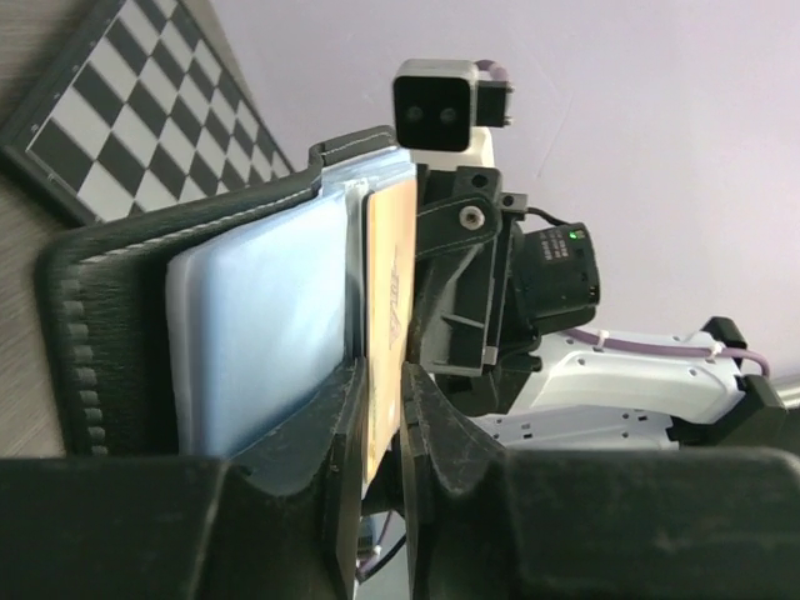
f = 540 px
**Question:** From the middle of the image, which direction, left or right, should a sideways sweep go so that it reaches the border having never met the black card holder at x=100, y=265?
**Answer:** right

**Question:** Pulling the black card holder at x=100, y=265 toward the side edge of the photo it's farthest from: left or right?
**Answer:** right

